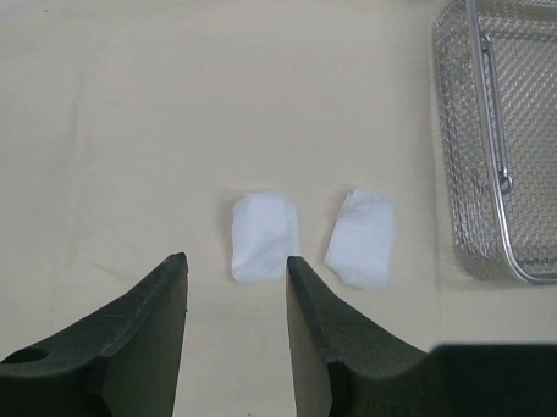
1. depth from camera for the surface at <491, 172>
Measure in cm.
about 34.5 centimeters
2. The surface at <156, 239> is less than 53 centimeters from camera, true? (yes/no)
yes
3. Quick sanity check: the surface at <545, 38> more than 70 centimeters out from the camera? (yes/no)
no
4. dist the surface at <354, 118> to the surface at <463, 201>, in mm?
about 109 millimeters
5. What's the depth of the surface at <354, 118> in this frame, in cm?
about 39.7 centimeters
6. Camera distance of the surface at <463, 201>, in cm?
about 38.5 centimeters
